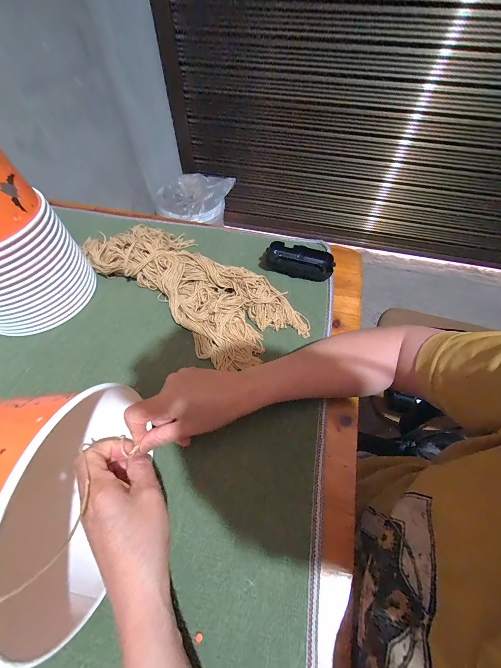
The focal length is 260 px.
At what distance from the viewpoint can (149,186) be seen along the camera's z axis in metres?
1.16

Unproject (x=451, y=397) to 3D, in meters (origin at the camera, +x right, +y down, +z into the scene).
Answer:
(0.197, 0.063, 0.251)

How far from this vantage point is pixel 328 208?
1.43 m

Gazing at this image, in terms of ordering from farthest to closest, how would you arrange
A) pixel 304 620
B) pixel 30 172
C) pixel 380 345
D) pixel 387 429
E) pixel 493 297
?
pixel 493 297 → pixel 30 172 → pixel 387 429 → pixel 380 345 → pixel 304 620

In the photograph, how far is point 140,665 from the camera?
0.17 metres

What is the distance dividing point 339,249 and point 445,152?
0.21 meters

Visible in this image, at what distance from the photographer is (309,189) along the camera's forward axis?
1.36 m

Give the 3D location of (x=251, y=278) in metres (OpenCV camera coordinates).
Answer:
(0.002, -0.085, 0.390)

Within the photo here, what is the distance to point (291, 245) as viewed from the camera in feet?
1.61

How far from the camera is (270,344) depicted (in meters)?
0.37

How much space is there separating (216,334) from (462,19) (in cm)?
32.1

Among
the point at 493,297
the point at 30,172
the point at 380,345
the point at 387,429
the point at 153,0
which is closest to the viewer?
the point at 380,345

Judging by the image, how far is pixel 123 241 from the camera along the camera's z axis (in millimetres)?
418

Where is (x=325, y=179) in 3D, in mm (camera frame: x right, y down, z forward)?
(379, -778, 1294)

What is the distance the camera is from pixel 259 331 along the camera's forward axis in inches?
14.71

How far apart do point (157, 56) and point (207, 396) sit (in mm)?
1530

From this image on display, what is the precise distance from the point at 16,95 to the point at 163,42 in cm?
81.9

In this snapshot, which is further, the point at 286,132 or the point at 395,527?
the point at 286,132

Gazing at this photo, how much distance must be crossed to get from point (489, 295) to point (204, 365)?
158.9 cm

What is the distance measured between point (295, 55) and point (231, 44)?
28.2 cm

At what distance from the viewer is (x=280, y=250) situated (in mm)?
446

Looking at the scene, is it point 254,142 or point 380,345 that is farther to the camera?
point 254,142

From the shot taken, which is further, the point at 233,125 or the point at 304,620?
the point at 233,125
